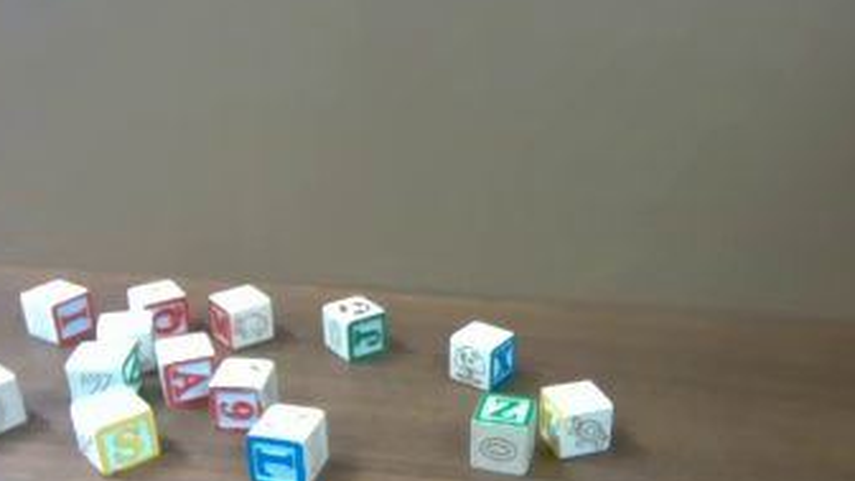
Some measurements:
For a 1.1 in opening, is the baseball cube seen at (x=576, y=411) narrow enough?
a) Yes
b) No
b
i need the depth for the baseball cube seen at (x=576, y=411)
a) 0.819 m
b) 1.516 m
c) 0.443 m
c
